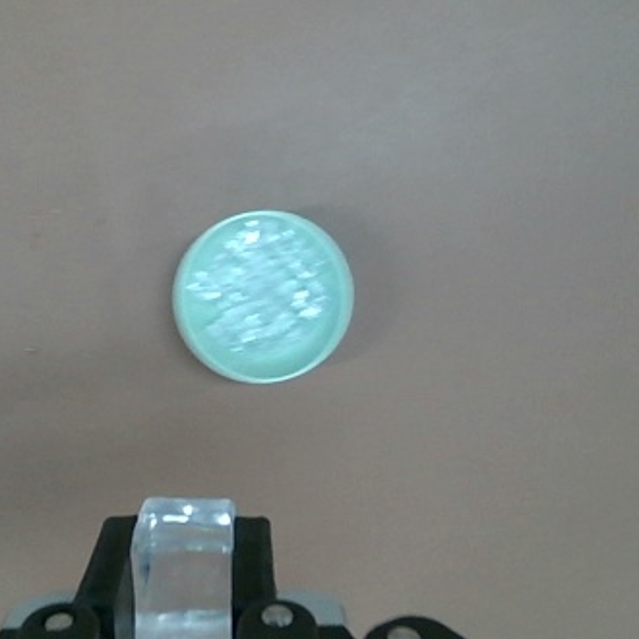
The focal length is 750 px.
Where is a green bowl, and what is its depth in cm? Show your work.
Pixel: (262, 281)
Endpoints: (173, 297), (353, 297)
Size in the image = 353 - 173 = 180 px
Physical size ~ 14.1 cm
Depth = focal length * physical size / size in the image = 750 * 14.1 / 180 = 58.8 cm
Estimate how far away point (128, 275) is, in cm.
63.6
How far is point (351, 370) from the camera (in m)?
0.637
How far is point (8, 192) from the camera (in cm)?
63.1
